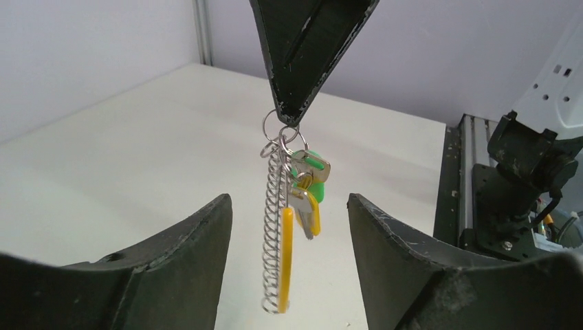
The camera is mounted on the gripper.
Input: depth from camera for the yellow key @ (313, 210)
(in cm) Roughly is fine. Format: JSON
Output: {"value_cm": 17}
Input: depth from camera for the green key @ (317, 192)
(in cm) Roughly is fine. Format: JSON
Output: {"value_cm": 17}
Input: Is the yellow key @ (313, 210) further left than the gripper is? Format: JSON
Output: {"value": false}
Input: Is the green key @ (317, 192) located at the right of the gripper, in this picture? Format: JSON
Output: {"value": true}
